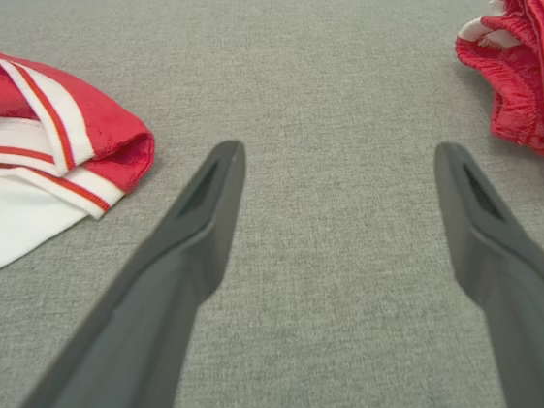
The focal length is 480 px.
1. Between the spot at (x=259, y=313) and the spot at (x=41, y=335), how far is it? (in cm)
7.9
2. Find out if the spot at (x=349, y=170) is farther than 50 centimetres from the camera
Return a boolean.
False
3. Length of the straight line joining the spot at (x=349, y=170) and the spot at (x=502, y=106)? (in cm)
8.4
4. Please determine whether the spot at (x=503, y=287) is closer to the camera than the spot at (x=280, y=239). Return a boolean.
True
5. How far back from the lens is the spot at (x=502, y=106)? (in cm)
22.2
6. I'm wondering how far the spot at (x=503, y=287) is from the spot at (x=146, y=187). (in cm)
18.5
